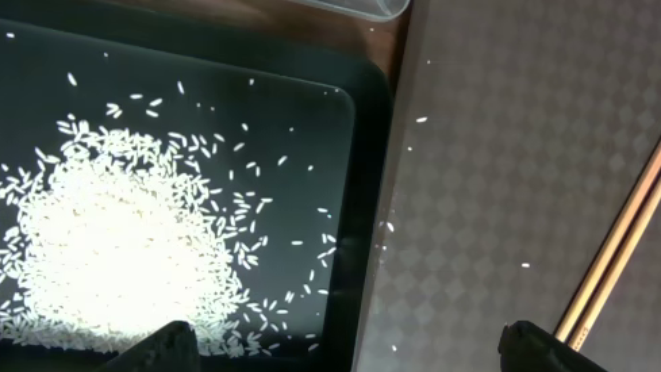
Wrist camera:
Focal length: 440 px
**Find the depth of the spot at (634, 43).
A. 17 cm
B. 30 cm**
B

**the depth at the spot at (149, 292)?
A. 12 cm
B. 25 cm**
B

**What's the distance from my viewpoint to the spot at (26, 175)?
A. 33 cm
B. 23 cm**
B

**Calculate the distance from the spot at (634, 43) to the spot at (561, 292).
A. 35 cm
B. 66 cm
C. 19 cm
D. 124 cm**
C

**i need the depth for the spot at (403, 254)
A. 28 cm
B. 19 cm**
A

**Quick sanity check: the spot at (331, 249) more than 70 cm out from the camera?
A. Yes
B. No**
B

